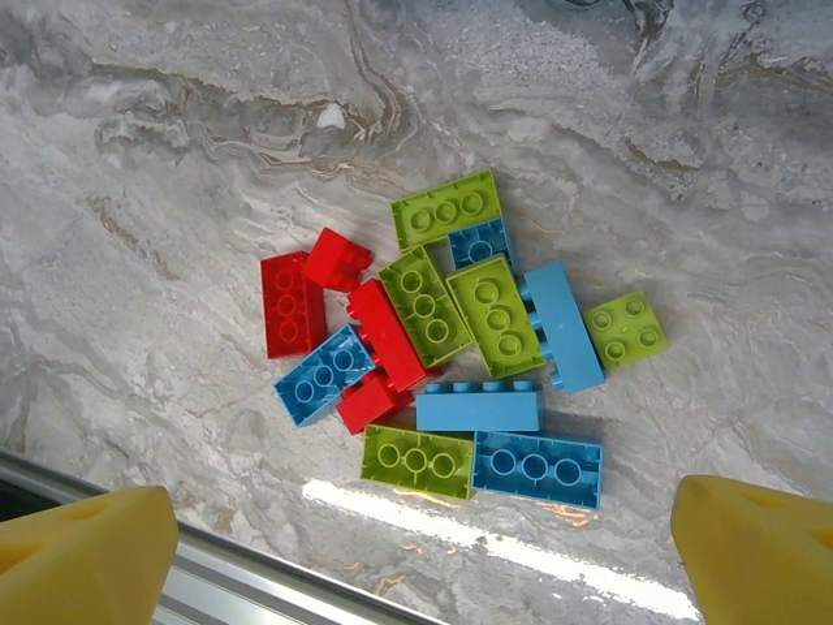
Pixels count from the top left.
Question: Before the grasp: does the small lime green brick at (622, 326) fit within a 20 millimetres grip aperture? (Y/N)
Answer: N

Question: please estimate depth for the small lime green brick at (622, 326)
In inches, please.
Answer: 9.9

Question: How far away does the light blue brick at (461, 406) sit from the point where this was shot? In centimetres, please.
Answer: 26.1

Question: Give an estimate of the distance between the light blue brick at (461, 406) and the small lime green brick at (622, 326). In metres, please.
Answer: 0.090

